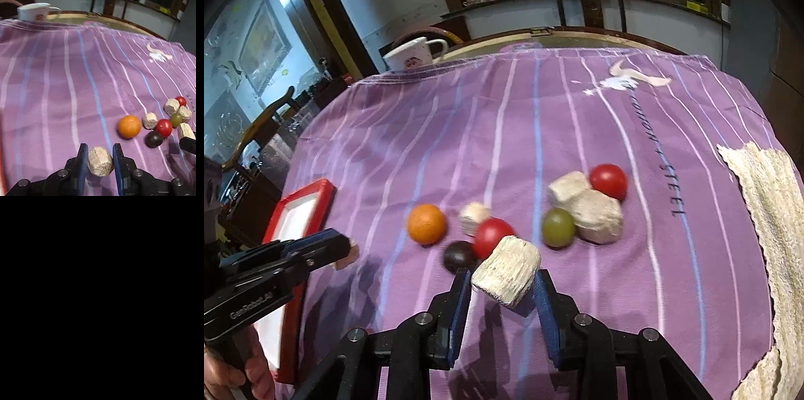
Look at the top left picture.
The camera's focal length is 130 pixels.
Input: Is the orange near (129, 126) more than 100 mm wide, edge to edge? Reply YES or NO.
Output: NO
